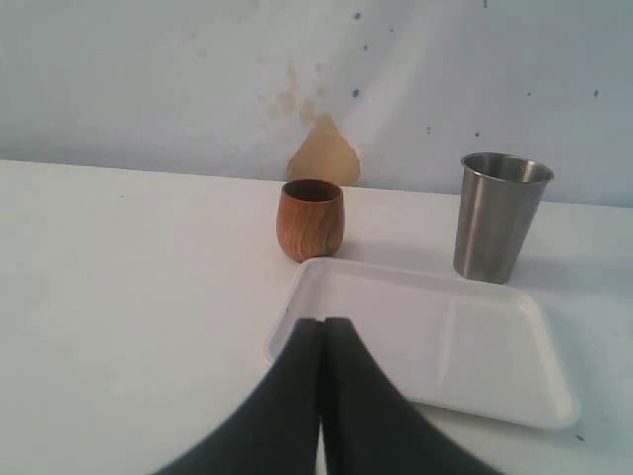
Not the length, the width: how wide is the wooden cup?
70 millimeters.
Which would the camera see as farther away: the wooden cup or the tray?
The wooden cup.
